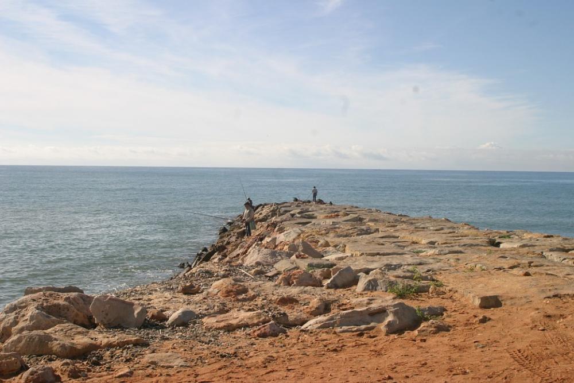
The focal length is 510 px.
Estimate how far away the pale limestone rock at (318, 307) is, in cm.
727.3
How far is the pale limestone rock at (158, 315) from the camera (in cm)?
728.5
